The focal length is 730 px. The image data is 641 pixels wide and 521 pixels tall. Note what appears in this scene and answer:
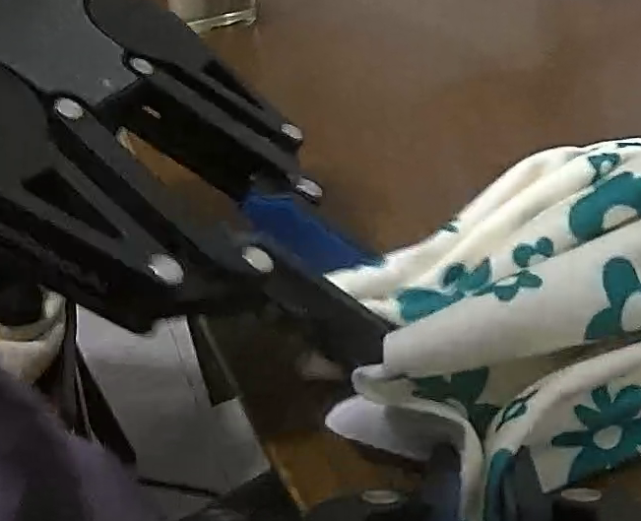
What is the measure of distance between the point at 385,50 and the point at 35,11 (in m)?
0.29

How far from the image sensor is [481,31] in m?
0.48

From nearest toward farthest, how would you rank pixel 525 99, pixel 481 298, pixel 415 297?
pixel 481 298 < pixel 415 297 < pixel 525 99

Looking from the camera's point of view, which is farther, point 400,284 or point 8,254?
point 400,284

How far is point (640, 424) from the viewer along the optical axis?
0.535 feet

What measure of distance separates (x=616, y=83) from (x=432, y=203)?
164mm

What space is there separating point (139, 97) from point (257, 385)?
0.312ft

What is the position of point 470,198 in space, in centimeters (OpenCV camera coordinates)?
(6.0, -2.5, 29.5)

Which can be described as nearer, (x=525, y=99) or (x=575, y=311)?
(x=575, y=311)

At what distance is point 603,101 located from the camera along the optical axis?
1.178ft

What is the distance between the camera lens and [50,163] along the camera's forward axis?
0.567 feet

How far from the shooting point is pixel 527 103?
0.37 meters

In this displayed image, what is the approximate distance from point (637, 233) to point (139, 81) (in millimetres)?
150

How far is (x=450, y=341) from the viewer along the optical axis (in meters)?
0.15

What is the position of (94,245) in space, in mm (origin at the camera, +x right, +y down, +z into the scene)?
(-52, -4, 162)

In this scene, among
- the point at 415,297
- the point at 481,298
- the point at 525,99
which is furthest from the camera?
the point at 525,99

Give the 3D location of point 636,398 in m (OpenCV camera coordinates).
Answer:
(0.073, 0.033, 0.160)

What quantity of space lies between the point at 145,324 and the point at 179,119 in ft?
0.26

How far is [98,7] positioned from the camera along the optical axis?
229 millimetres

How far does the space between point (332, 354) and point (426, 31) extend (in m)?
0.35

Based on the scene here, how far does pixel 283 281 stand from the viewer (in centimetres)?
18.8

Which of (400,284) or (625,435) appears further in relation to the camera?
(400,284)

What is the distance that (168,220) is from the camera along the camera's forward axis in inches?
7.00
